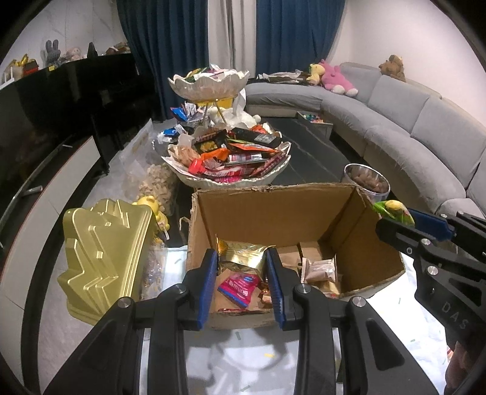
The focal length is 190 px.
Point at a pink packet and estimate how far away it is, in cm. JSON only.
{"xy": [238, 287], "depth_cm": 25.7}
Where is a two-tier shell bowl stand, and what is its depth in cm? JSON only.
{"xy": [227, 161], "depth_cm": 36.0}
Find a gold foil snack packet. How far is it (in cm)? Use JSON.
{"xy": [240, 257], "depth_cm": 11.8}
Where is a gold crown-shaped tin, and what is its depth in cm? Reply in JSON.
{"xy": [106, 258], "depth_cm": 17.8}
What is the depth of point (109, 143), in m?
1.37
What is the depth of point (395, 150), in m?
0.73
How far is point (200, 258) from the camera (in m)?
0.20
